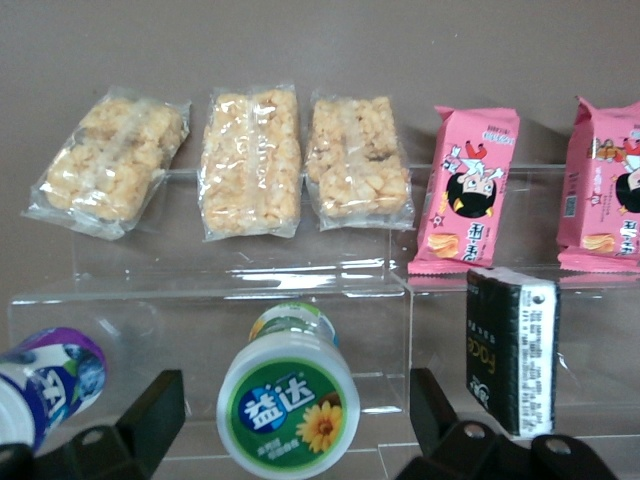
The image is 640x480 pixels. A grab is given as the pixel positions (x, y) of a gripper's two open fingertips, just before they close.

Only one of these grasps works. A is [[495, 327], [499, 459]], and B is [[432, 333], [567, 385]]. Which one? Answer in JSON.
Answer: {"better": "B", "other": "finger_hits_object"}

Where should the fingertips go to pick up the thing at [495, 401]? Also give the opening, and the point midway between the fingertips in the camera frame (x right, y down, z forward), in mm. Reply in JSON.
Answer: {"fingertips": [[441, 353], [562, 325]], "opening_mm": 69, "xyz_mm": [96, 53, 207]}

